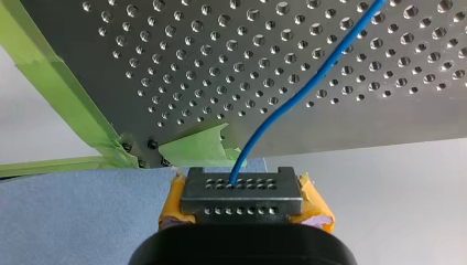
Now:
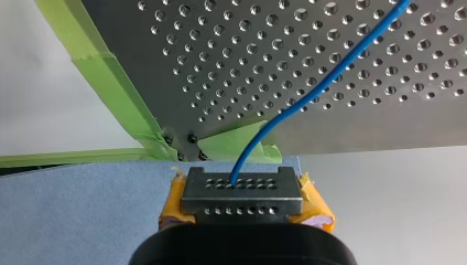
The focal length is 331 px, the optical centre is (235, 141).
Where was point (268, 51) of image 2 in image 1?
[223, 52]
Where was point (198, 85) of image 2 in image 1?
[154, 89]
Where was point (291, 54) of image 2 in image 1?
[246, 55]
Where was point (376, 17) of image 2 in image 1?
[328, 16]
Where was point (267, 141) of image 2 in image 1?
[230, 145]
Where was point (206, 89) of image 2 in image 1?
[162, 93]
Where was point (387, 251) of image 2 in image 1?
[356, 248]
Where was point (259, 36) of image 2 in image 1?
[213, 37]
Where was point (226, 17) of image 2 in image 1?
[177, 17]
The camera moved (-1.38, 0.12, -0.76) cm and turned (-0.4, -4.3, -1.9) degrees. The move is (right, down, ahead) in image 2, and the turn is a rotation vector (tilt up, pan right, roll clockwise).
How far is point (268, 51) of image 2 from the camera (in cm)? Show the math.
Match in image 1: (223, 52)
Lens distortion: small
Without the rotation = (223, 52) rotated by (0.4, 4.3, 1.9) degrees = (251, 50)
Parallax in x = 251 - 268 = -17 px
Pixels from centre = 251 - 235 = 16 px
Depth = (focal length × move right - pixels from centre × move ahead) / parallax = (331 × (-1.38) - 16 × (-0.76)) / (-17) = (-456.78 - (-12.16)) / (-17) = -444.62 / (-17) = 26.2 cm
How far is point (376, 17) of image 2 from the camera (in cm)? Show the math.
Match in image 1: (328, 16)
Lens distortion: small
Without the rotation = (328, 16) rotated by (0.4, 4.3, 1.9) degrees = (360, 14)
Parallax in x = 360 - 376 = -16 px
Pixels from centre = 360 - 235 = 125 px
Depth = (focal length × move right - pixels from centre × move ahead) / parallax = (331 × (-1.38) - 125 × (-0.76)) / (-16) = (-456.78 - (-95)) / (-16) = -361.78 / (-16) = 22.6 cm
